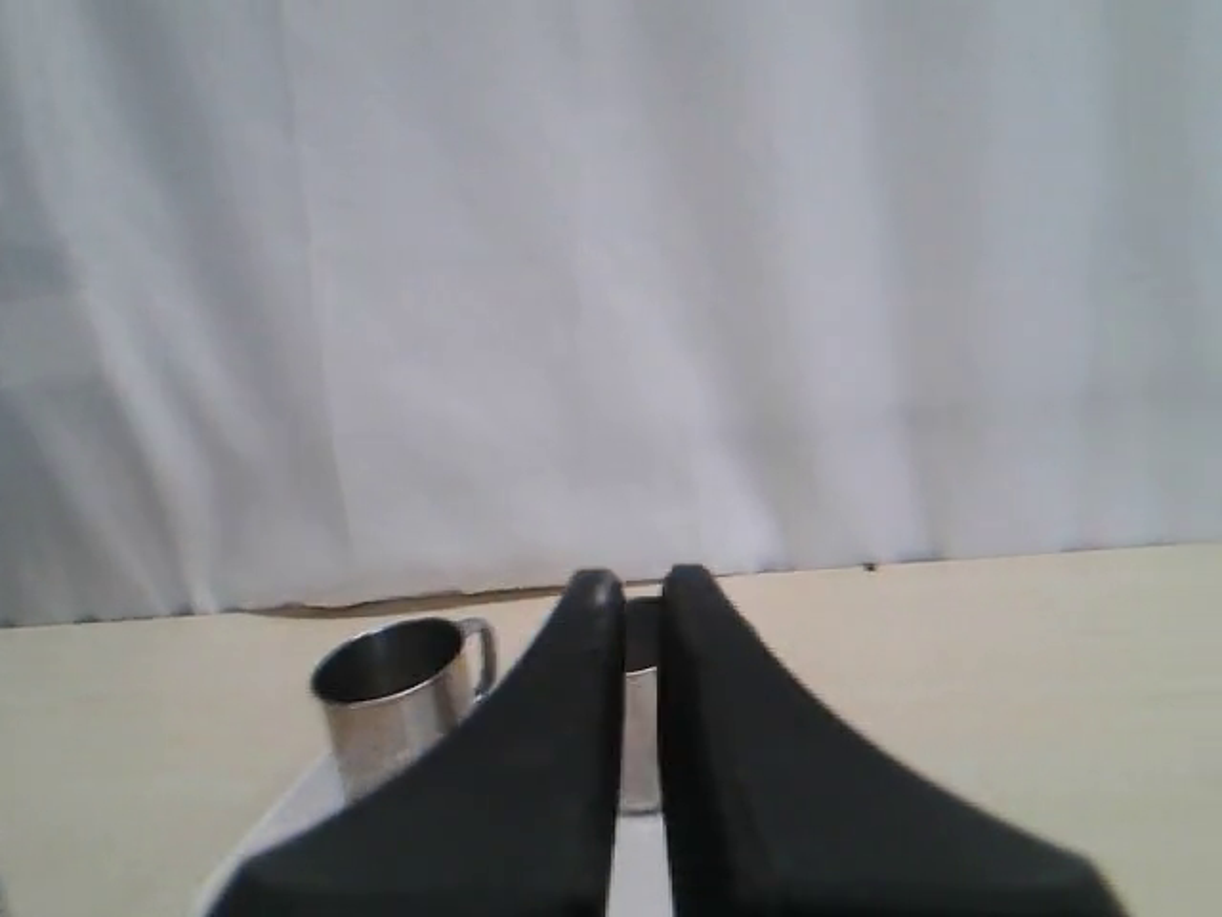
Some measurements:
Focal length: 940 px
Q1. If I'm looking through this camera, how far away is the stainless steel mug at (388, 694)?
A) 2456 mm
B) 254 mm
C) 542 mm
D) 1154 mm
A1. C

